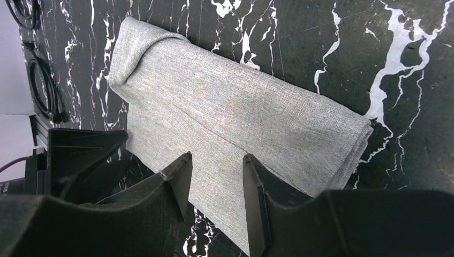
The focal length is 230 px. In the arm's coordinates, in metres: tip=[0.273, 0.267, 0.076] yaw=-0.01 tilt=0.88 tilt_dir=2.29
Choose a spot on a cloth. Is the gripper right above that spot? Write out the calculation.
Cloth: at (213, 109)
Spot straight below the gripper: (258, 138)
Offset right in the image ≈ -0.047 m
Offset up in the image ≈ 0.020 m
Image right, in the arm's axes = (cos(yaw), sin(yaw)) = (cos(-0.01), sin(-0.01)) = (1.000, -0.010)
Image up, in the arm's axes = (-sin(yaw), cos(yaw)) = (0.010, 1.000)
Move = offset right × image right + offset up × image up = -0.047 × (1.000, -0.010) + 0.020 × (0.010, 1.000) = (-0.047, 0.020) m
New position = tip + move = (0.273, 0.267) + (-0.047, 0.020) = (0.226, 0.287) m
Distance to move = √((-0.047)² + 0.020²) = 0.051 m
Lined up (within 0.02 m)? 0.051 ≥ 0.02, so no
